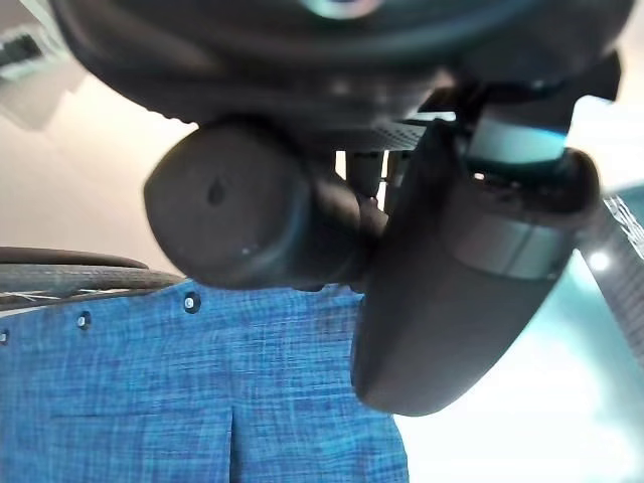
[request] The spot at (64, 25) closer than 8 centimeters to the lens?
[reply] yes
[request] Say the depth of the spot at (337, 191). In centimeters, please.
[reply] around 6.4 centimeters
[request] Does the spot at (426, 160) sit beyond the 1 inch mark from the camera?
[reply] yes
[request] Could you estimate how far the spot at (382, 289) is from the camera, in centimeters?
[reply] around 7.0 centimeters
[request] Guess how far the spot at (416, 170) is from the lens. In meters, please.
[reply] around 0.058 meters
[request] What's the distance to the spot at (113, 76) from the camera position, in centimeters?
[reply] around 4.6 centimeters
